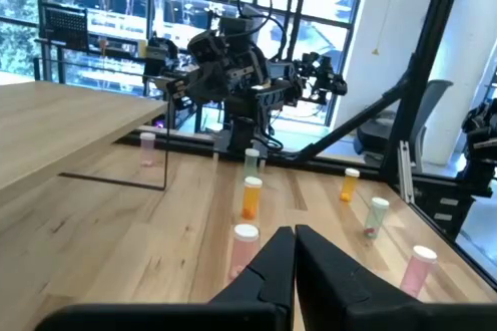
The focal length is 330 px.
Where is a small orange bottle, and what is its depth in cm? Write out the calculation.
Pixel: (252, 182)
Edges: (250, 219), (253, 177)
Apparent size = sqrt((253 - 250)^2 + (219 - 177)^2) = 42 px
Actual size: about 6.8 cm
Distance = focal length * actual size / apparent size = 330 * 6.8 / 42 = 53.4 cm
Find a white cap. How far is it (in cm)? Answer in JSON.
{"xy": [246, 232], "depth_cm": 34.7}
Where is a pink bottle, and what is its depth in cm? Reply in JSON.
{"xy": [423, 260], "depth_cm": 36.7}
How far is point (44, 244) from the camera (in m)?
0.365
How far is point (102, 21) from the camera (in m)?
3.849
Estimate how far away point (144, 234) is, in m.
0.419
